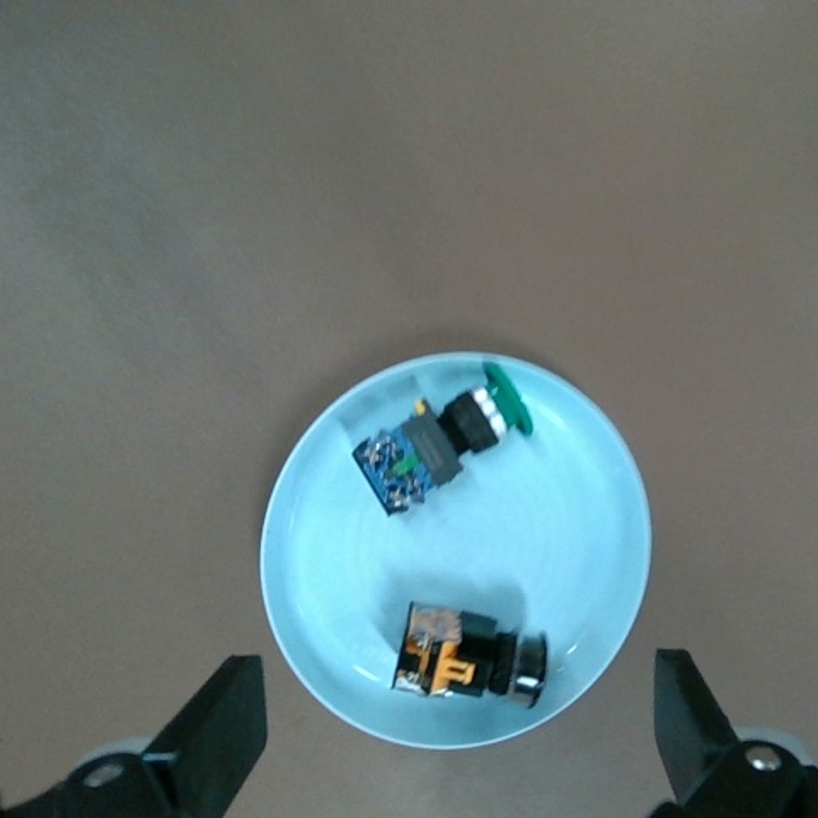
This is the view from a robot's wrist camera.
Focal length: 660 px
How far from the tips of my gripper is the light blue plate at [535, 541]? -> roughly 17.3 cm
